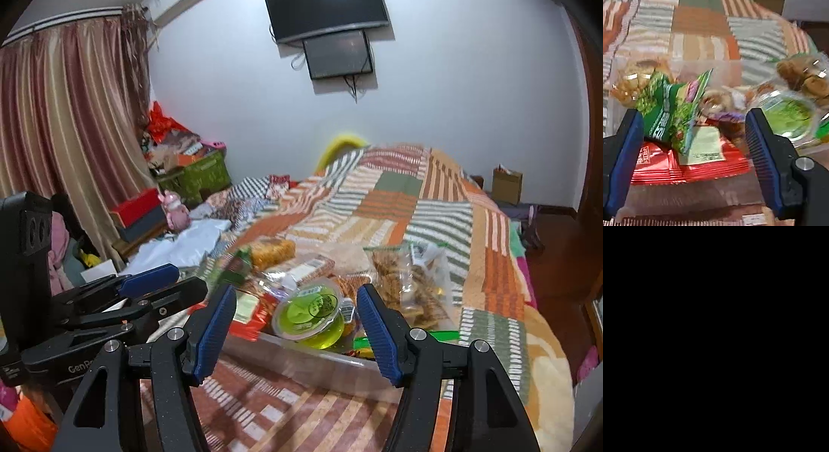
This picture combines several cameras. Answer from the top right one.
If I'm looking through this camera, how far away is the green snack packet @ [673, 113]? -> ~16.6 cm
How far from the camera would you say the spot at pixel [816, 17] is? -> ~211.2 cm
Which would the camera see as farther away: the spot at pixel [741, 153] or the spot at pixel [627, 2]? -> the spot at pixel [627, 2]
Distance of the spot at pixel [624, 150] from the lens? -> ~9.2 cm
